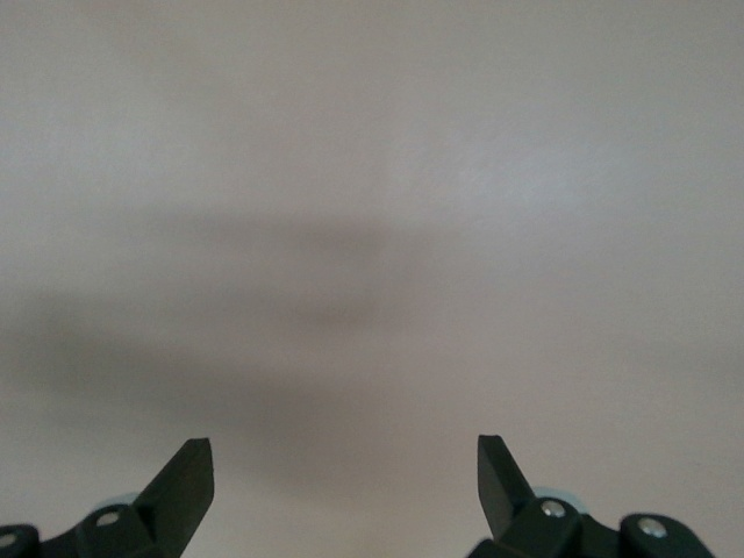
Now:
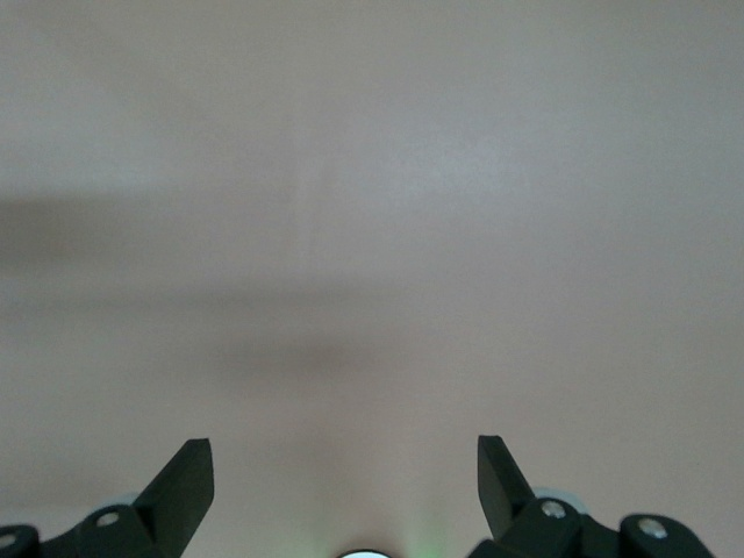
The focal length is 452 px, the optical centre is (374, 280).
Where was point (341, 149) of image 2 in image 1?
[443, 212]
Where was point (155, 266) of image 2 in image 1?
[191, 322]
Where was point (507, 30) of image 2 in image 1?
[700, 80]
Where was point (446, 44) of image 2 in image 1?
[609, 91]
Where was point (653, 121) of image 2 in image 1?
out of view
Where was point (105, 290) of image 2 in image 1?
[129, 340]
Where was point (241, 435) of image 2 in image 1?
[268, 533]
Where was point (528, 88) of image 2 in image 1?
[714, 164]
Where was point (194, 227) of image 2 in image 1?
[244, 283]
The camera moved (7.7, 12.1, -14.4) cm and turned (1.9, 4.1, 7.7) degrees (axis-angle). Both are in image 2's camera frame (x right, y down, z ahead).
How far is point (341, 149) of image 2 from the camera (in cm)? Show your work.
In image 1: (443, 212)
Lens distortion: small
Corrected for the turn = (443, 212) rotated by (-1.9, -4.1, -7.7) degrees = (401, 221)
Parallax in y = 221 - 149 = 72 px
Pixels from centre = 221 - 280 = -59 px
Depth = (focal length * move down - pixels from centre * move ahead) / parallax = (452 * 12.1 - (-59) * (-14.4)) / 72 = (5469.2 - 849.6) / 72 = 4619.6 / 72 = 64.2 cm
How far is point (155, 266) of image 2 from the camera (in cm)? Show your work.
In image 1: (191, 322)
Lens distortion: small
Corrected for the turn = (191, 322) rotated by (-1.9, -4.1, -7.7) degrees = (160, 366)
Parallax in y = 366 - 266 = 100 px
Pixels from centre = 366 - 280 = 86 px
Depth = (focal length * move down - pixels from centre * move ahead) / parallax = (452 * 12.1 - 86 * (-14.4)) / 100 = (5469.2 - (-1238.4)) / 100 = 6707.6 / 100 = 67.1 cm
